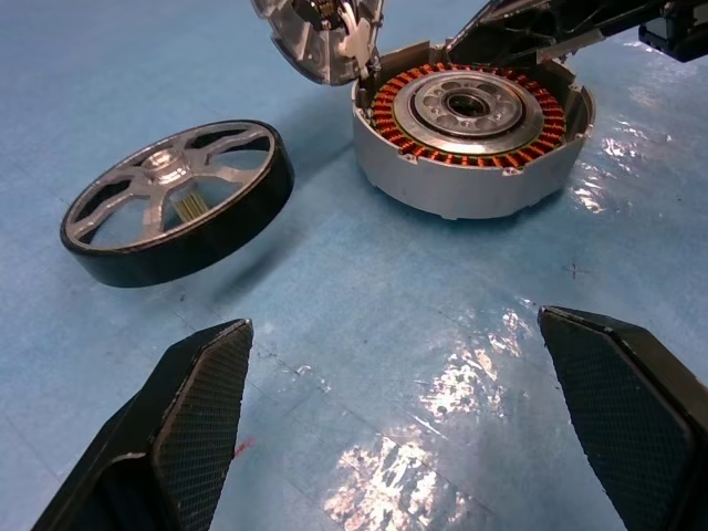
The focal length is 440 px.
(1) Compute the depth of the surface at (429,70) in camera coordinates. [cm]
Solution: 18.5 centimetres
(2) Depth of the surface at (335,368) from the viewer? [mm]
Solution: 138 millimetres
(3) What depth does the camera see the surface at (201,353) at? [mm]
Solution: 79 millimetres
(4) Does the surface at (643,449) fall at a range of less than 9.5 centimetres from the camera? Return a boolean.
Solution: true
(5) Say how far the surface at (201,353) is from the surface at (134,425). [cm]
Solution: 1.8 centimetres
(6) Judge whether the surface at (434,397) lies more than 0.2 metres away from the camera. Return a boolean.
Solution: false
